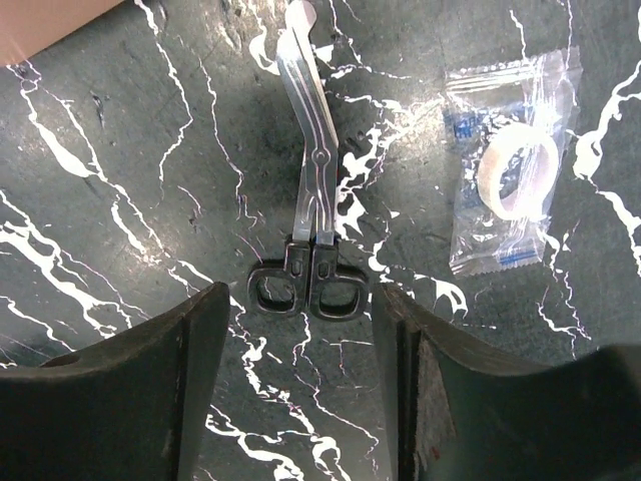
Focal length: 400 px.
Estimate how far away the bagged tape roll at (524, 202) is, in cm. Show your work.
Physical span ≈ 3.7 cm
Edges: (499, 216), (535, 127)
Span in the image = √((535 - 499)² + (216 - 127)²) = 96 px
Depth = focal length × physical span / span in the image = 400 × 3.7 / 96 = 15.4 cm
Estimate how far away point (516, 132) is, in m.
0.149
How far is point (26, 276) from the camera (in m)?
0.204
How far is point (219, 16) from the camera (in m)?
0.142
